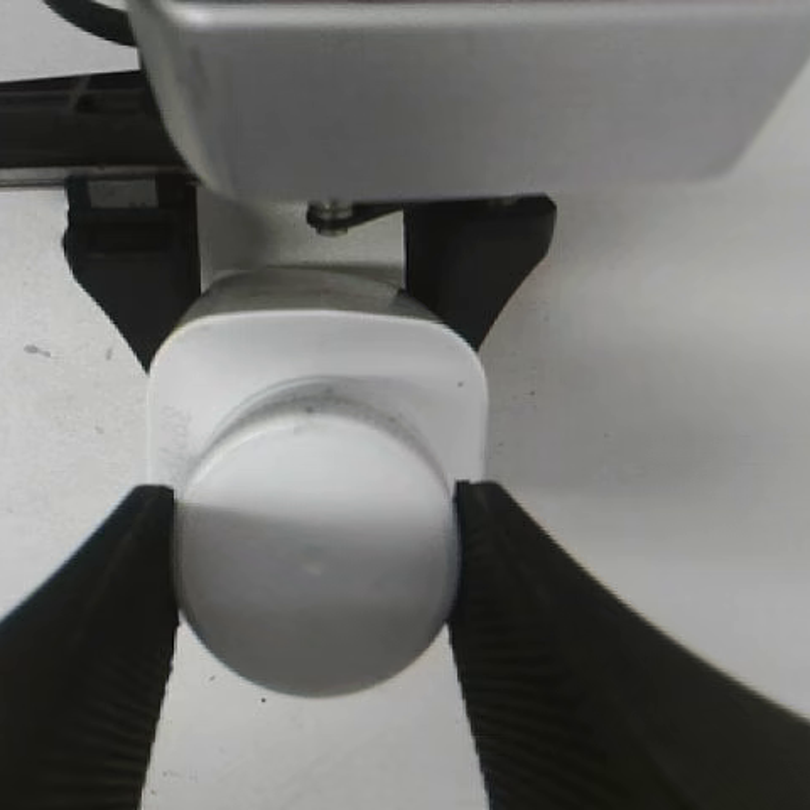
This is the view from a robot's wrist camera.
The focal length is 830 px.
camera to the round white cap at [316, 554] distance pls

Its depth is about 4.2 inches.

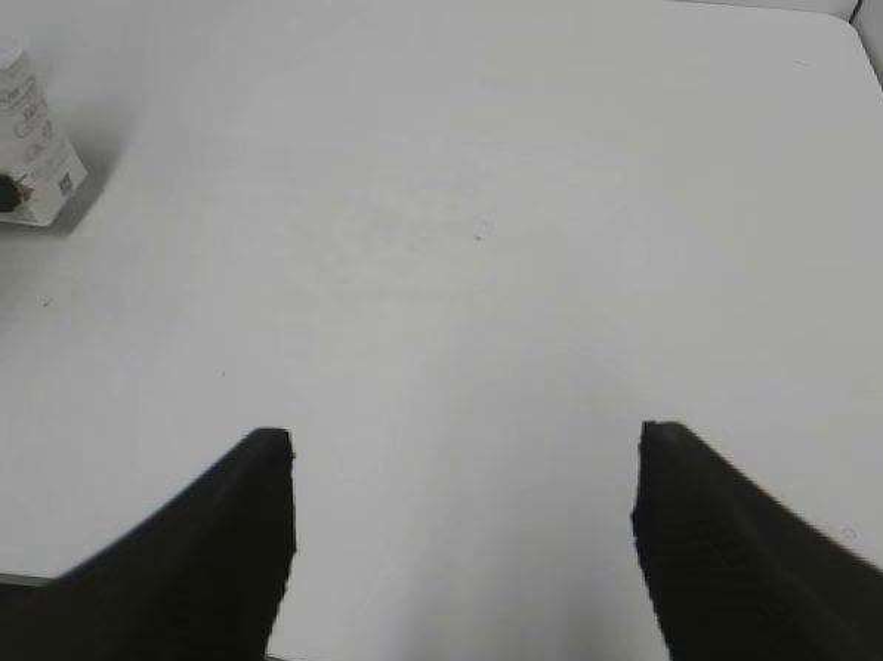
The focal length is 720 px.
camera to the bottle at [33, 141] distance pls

Its depth is about 15.5 inches.

